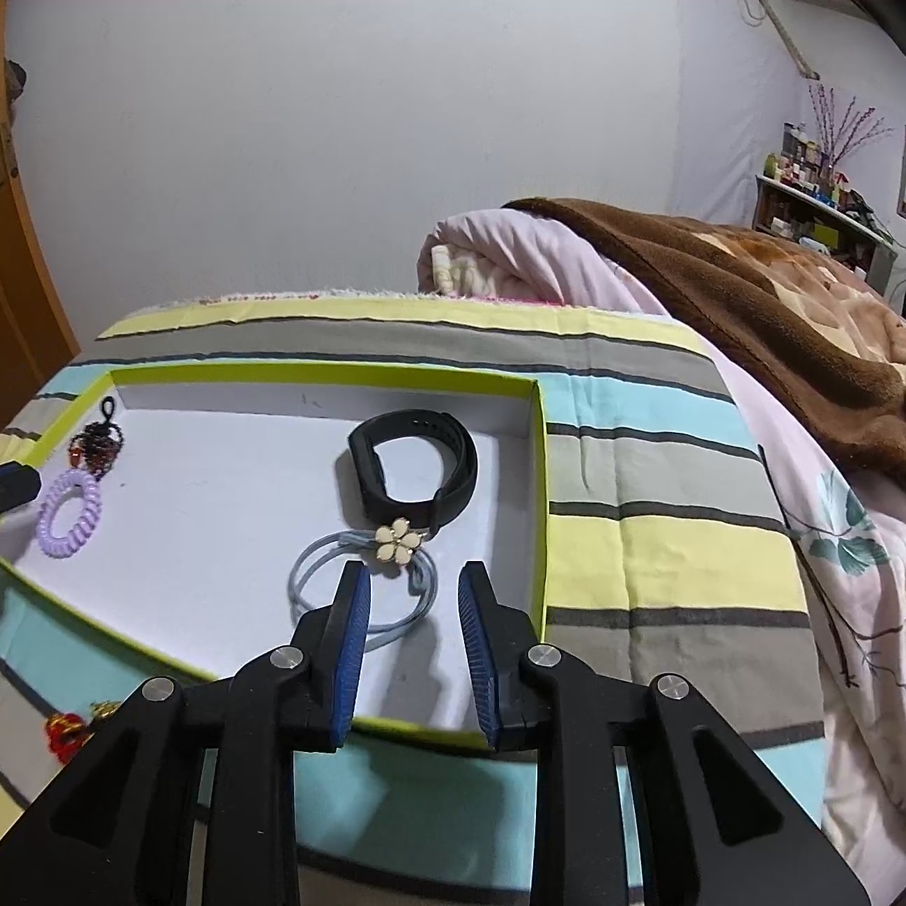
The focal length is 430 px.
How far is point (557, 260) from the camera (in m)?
0.428
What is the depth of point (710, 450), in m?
0.189
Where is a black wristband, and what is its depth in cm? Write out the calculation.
Pixel: (447, 504)
Edges: (359, 486), (476, 457)
Size in the image = sqrt((476 - 359)^2 + (486 - 457)^2) = 121 px
Physical size: about 5.0 cm
Distance from the camera = focal length * physical size / size in the image = 430 * 5.0 / 121 = 17.8 cm
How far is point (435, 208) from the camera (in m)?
1.110
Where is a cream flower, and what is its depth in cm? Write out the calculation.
Pixel: (396, 539)
Edges: (376, 553), (417, 534)
Size in the image = sqrt((417 - 376)^2 + (553 - 534)^2) = 45 px
Physical size: about 1.6 cm
Distance from the camera = focal length * physical size / size in the image = 430 * 1.6 / 45 = 15.3 cm
